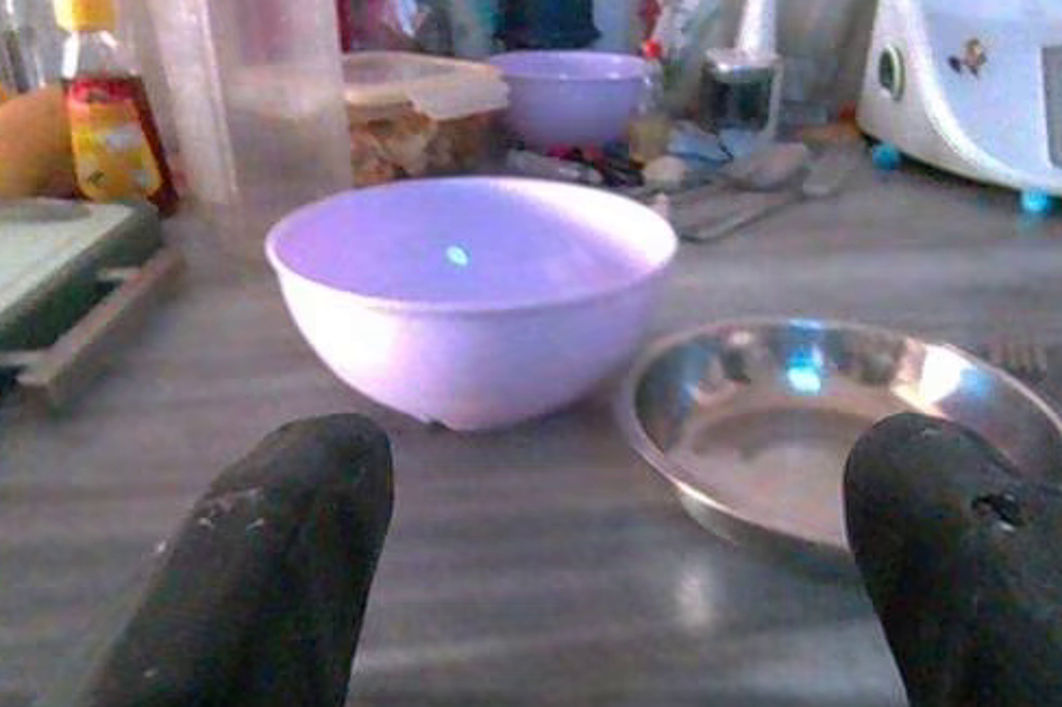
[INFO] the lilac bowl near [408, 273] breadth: 118 millimetres
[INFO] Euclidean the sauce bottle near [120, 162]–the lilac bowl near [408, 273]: 263 millimetres
